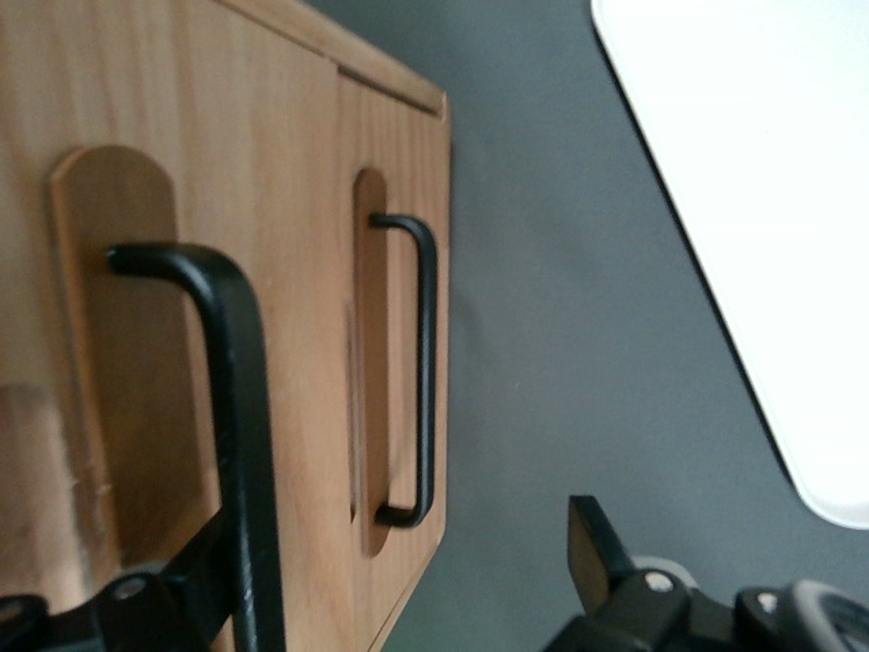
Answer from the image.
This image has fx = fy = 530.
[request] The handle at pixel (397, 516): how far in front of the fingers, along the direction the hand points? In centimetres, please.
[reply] 12.4 centimeters.
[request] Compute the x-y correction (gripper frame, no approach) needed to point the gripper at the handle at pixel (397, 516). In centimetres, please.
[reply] Left by 1.5 centimeters, down by 6.8 centimeters.
